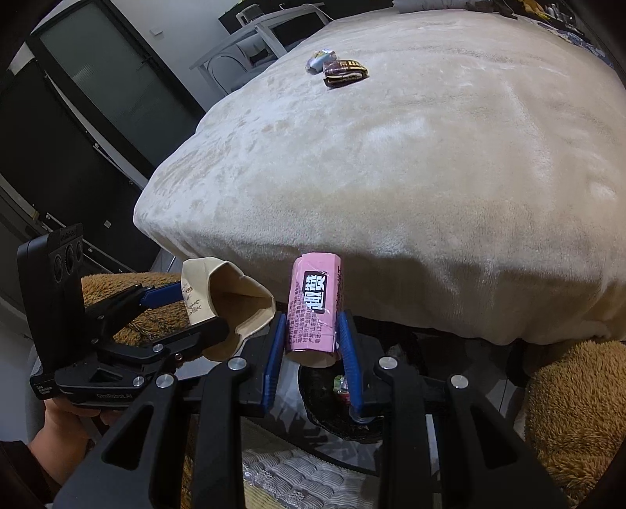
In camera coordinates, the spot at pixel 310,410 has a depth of 37.9 centimeters.
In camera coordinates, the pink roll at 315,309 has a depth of 12.1 centimeters.
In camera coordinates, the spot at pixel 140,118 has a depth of 105.9 centimeters.
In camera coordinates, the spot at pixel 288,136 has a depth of 23.2 centimeters.
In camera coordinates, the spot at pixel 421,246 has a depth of 13.7 centimeters.
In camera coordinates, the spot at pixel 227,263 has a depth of 14.4 centimeters.
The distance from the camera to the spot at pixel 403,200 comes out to 14.4 centimeters.
